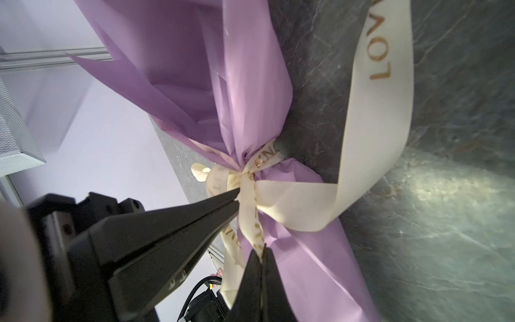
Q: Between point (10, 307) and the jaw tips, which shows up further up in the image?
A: the jaw tips
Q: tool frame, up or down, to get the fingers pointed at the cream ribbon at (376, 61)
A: up
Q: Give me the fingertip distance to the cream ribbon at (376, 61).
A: 4.2 in
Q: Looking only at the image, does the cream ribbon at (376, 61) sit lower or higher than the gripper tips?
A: higher
